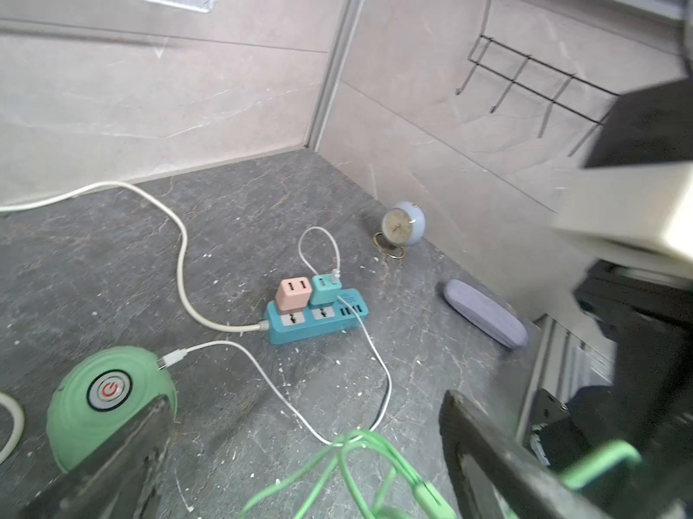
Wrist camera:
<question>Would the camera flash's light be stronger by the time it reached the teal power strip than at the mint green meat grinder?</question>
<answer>No</answer>
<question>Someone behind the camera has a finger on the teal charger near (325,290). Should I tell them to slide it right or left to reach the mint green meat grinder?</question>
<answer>Left</answer>
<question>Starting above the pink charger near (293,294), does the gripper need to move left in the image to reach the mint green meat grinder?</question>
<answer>Yes</answer>
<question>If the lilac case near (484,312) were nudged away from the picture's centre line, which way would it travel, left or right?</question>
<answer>Right</answer>
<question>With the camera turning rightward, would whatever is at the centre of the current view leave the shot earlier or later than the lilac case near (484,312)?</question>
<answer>Earlier</answer>
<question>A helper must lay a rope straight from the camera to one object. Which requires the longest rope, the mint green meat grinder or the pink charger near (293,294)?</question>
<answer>The pink charger</answer>
